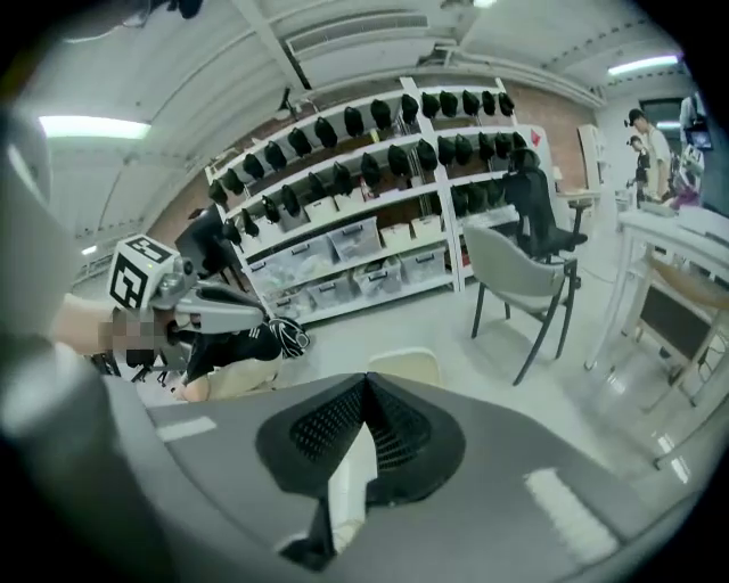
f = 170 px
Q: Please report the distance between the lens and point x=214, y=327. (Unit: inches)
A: About 5.5 inches.
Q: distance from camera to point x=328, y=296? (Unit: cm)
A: Around 169.5 centimetres.
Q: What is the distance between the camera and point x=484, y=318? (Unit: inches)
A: Around 45.9 inches.
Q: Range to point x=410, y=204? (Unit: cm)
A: About 182.3 centimetres from the camera.
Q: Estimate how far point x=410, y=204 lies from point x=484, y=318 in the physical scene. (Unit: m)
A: Around 1.426 metres, point to point.
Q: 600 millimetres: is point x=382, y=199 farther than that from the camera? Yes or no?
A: yes
